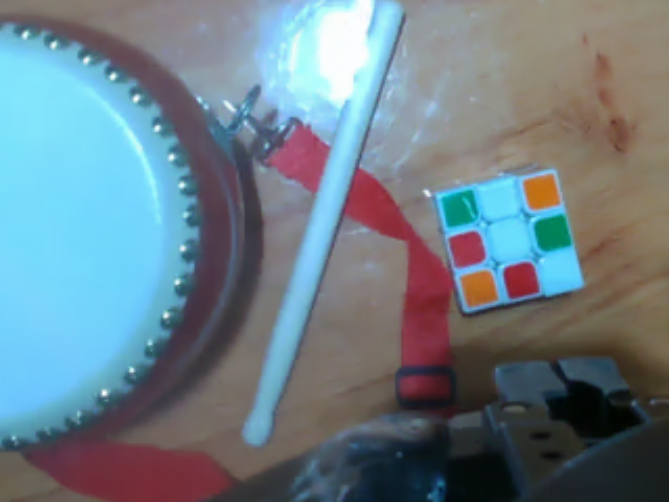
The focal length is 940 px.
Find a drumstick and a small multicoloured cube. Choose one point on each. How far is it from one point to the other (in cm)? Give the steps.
Drumstick: at (385, 28), depth ≈ 47.0 cm
Small multicoloured cube: at (500, 216), depth ≈ 41.6 cm
Gap across the image ≈ 10.4 cm
Depth gap = 47.0 - 41.6 = 5.4 cm
Total distance = √(gap across the image² + depth gap²) = √(10.4² + 5.4²) = 11.7 cm
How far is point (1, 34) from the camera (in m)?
0.360
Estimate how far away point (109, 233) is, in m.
0.355
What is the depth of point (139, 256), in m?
0.356
